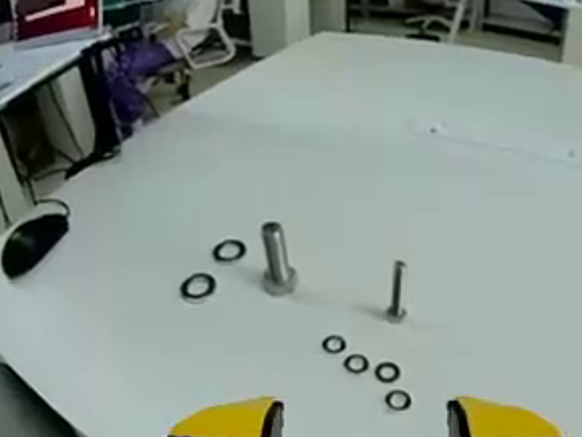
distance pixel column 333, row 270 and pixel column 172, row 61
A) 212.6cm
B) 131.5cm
A) 212.6cm
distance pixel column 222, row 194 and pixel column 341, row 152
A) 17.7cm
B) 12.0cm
A) 17.7cm
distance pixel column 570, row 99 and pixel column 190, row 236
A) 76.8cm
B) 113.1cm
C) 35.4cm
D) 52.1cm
A) 76.8cm
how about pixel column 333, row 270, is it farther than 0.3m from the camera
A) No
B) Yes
B) Yes
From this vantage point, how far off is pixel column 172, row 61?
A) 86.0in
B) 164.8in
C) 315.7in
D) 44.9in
A) 86.0in
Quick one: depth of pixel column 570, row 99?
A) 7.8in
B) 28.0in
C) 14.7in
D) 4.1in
B) 28.0in
